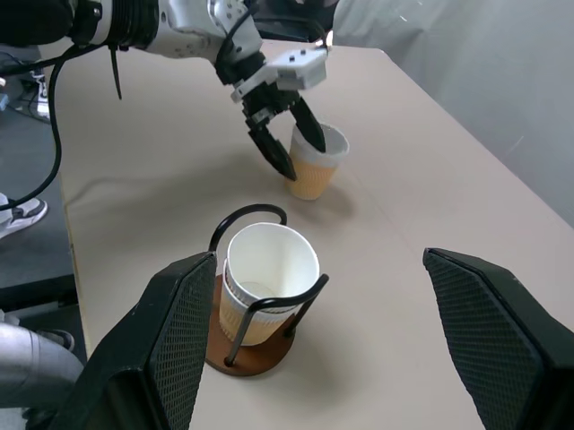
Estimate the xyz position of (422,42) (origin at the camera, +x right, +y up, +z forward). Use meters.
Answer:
(0.405, 0.495, 1.009)

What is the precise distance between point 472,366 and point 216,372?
0.917ft

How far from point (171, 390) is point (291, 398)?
0.915 ft

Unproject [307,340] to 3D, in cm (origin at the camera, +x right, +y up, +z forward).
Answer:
(2.5, -12.7, 35.4)

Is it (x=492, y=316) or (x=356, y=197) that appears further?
(x=356, y=197)

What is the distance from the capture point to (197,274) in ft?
0.284

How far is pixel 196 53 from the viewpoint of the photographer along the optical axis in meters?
0.380

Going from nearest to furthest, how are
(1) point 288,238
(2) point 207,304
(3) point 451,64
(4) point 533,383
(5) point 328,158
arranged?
(4) point 533,383 → (2) point 207,304 → (1) point 288,238 → (5) point 328,158 → (3) point 451,64

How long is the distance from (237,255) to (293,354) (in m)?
0.124

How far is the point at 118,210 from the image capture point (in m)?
0.397

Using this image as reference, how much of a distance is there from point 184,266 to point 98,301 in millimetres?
290

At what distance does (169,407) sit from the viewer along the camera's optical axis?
0.212ft

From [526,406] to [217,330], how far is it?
11.95 inches

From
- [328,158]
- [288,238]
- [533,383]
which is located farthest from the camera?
[328,158]

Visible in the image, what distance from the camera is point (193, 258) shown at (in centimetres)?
9.6

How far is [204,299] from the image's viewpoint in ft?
0.302

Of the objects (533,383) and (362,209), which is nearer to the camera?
(533,383)

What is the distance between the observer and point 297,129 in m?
0.448

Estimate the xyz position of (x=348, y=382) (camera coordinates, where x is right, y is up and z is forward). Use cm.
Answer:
(6.4, -16.1, 33.7)

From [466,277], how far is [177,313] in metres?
0.065

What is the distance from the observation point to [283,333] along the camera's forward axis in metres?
0.352

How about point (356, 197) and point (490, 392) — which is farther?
point (356, 197)

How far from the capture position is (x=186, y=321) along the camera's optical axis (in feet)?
0.253
